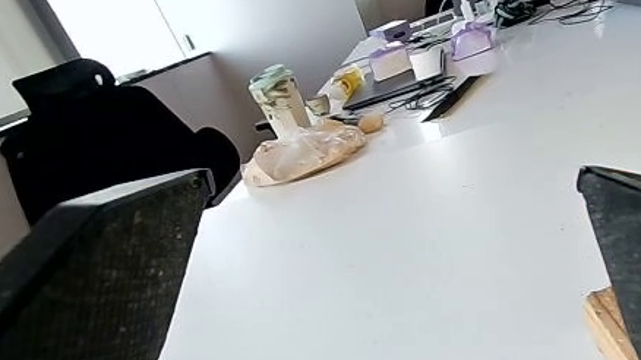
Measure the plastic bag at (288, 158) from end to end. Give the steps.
Physical span ≈ 20.7 cm
Opposite edges: (243, 174), (362, 132)
Span in the image = √((362 − 243)² + (174 − 132)²) = 126 px
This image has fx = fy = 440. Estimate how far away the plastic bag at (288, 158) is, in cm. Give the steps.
Distance = focal length × physical span ÷ span in the image = 440 × 20.7 ÷ 126 = 72.3 cm
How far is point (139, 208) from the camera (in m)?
0.073
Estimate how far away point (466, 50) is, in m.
1.042
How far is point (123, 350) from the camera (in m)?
0.068
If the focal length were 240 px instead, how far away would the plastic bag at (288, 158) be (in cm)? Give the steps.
Distance = focal length × physical span ÷ span in the image = 240 × 20.7 ÷ 126 = 39.4 cm
